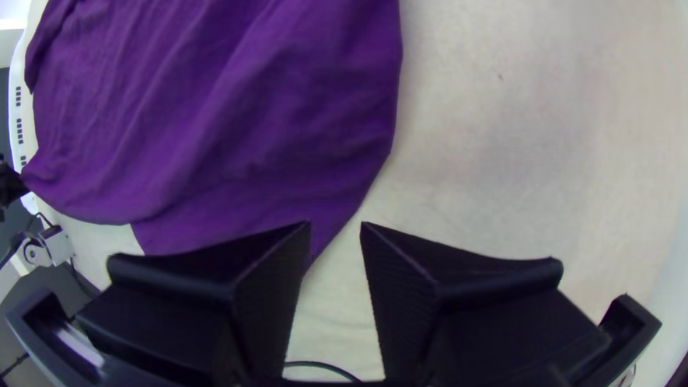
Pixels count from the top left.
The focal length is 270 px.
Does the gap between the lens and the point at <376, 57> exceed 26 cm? no
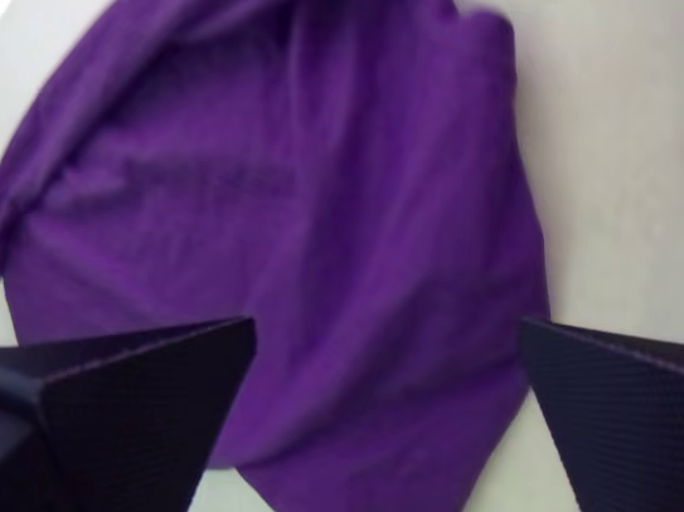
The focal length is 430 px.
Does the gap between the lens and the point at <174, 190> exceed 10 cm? yes
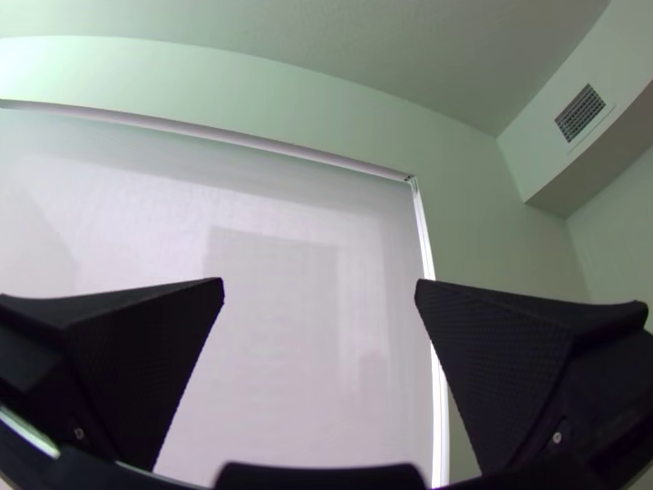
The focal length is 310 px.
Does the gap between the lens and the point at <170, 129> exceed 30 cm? yes
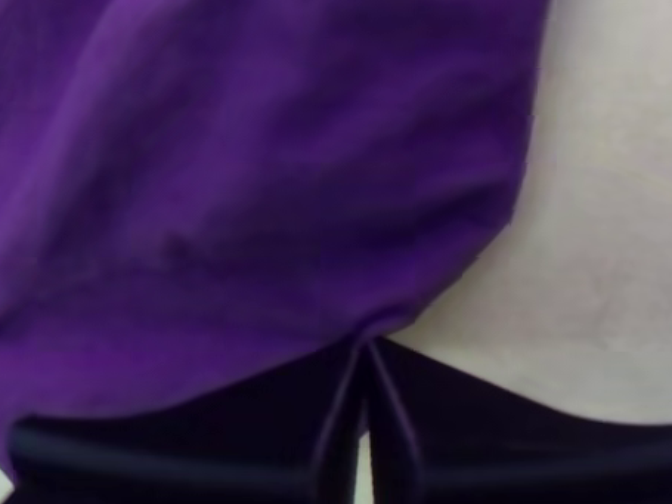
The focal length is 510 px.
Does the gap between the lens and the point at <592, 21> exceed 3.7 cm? yes
